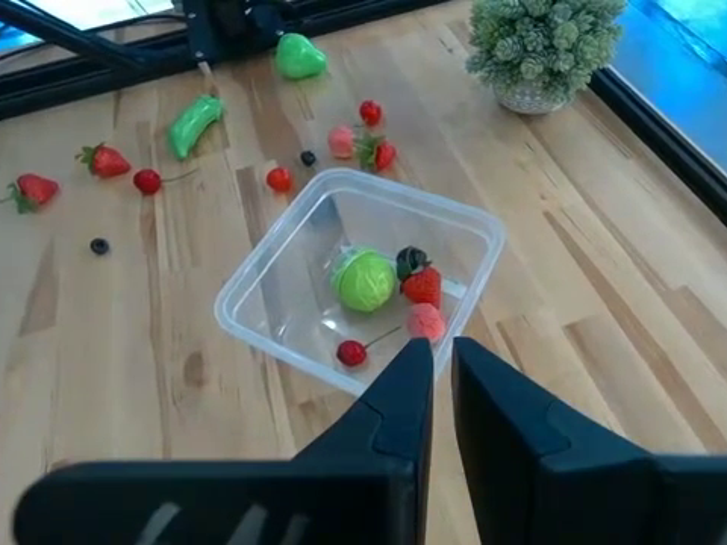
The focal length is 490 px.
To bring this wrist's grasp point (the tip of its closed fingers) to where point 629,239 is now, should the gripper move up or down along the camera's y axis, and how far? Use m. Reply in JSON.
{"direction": "up", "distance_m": 0.048}

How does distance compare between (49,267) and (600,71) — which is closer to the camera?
(49,267)

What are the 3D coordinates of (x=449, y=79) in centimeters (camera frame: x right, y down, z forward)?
(10.6, -23.7, 59.6)

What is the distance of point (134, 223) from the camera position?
518 mm

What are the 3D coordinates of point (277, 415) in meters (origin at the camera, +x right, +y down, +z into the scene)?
(-0.064, 0.108, 0.376)

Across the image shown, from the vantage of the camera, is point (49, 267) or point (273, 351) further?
point (49, 267)

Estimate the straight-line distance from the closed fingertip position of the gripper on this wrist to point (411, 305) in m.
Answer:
0.307

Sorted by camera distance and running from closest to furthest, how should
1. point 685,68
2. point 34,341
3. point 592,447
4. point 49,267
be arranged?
point 592,447
point 34,341
point 49,267
point 685,68

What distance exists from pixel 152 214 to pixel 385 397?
1.660 feet

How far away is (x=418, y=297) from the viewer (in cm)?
39.6

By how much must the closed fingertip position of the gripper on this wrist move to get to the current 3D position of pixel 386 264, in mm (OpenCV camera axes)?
(2, -26, 291)

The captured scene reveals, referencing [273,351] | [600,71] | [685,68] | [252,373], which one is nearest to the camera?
[273,351]

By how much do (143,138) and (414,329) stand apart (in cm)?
42.3

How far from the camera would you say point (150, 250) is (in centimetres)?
49.2

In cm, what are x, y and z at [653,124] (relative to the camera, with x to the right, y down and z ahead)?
(30.3, -15.4, 49.1)

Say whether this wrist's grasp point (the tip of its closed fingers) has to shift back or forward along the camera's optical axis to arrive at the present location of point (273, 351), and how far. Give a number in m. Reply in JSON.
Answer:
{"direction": "forward", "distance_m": 0.237}

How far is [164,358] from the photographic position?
42.0 centimetres

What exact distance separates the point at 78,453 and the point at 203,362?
0.109m

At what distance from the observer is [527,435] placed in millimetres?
62

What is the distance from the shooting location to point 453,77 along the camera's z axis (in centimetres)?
59.7

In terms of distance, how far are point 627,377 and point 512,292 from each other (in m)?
0.109

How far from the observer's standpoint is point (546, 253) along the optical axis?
42.7cm

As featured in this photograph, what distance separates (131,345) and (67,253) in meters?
0.146

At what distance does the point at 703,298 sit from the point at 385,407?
41.2 cm

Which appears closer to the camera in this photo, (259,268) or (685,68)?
(259,268)

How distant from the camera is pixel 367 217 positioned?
453 mm

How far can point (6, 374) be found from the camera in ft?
1.410
